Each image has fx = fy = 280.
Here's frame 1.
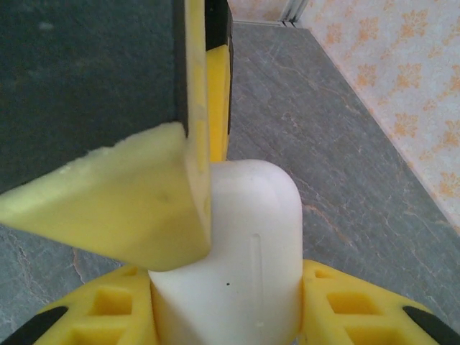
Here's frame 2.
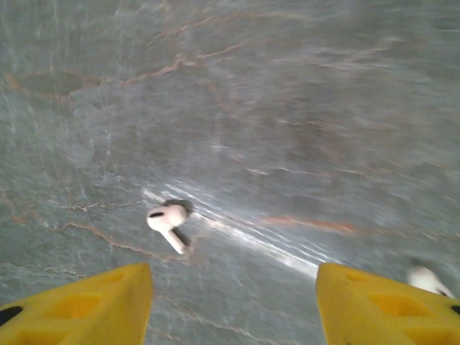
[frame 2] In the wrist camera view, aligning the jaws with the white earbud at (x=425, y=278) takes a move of 9.9 cm to the right and 4.0 cm down.
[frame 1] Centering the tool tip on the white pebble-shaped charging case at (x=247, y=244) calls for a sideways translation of 0.3 cm to the right.
